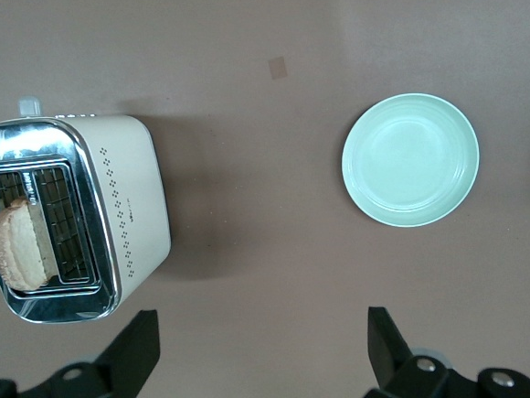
Question: Sorting the image centre and the toaster by x descending, which comes first, the object or the centre?
a: the centre
b: the object
Answer: a

Question: In the picture, is moving to the toaster from the centre a move away from or towards the left edge?
a: towards
b: away from
Answer: a

